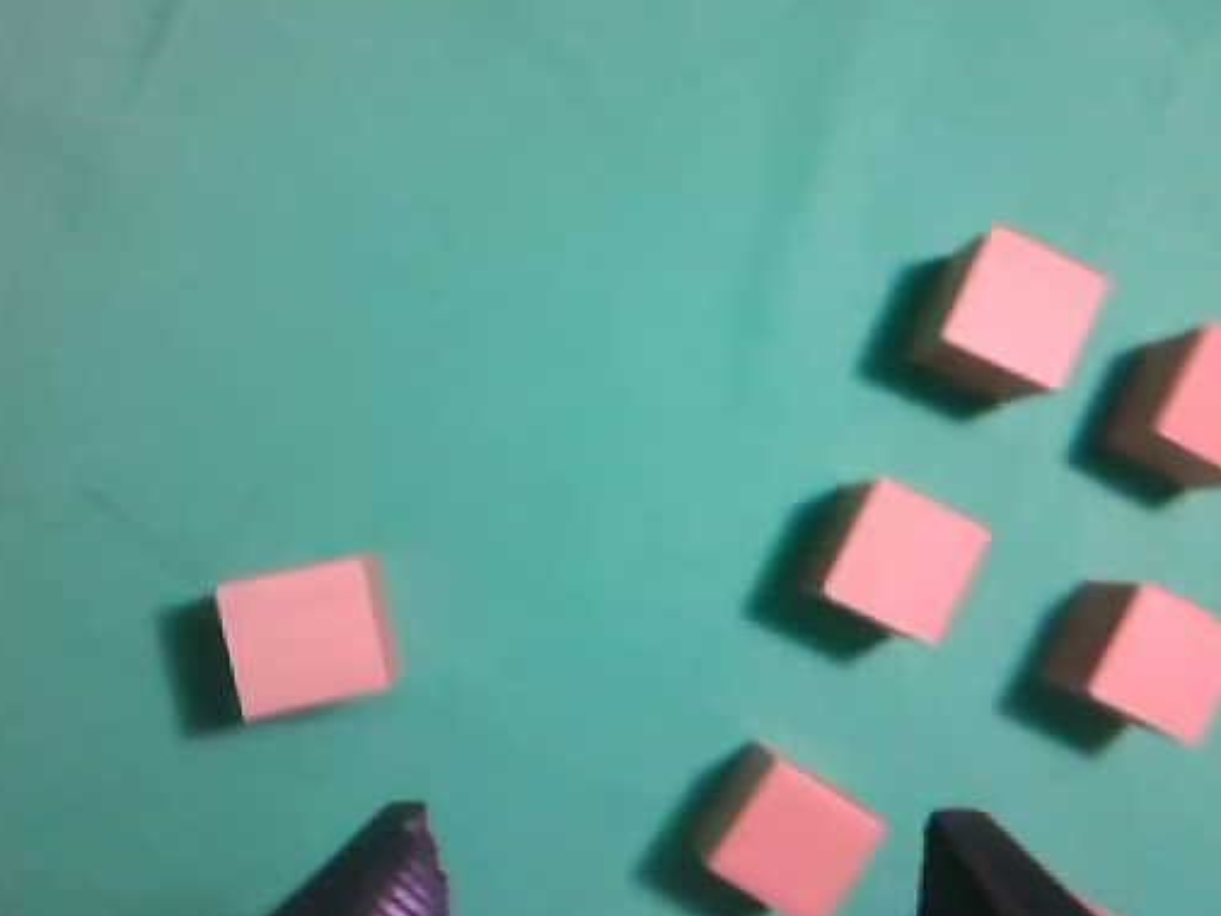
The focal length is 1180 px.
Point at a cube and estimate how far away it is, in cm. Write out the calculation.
Location: (308, 629)
Endpoints: (294, 569), (324, 701)
Size in the image = sqrt((324 - 294)^2 + (701 - 569)^2) = 135 px
Physical size: about 3.0 cm
Depth = focal length * physical size / size in the image = 1180 * 3.0 / 135 = 26.2 cm
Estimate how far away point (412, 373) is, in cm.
29.6
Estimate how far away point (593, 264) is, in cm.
30.1
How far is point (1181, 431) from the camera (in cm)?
29.2
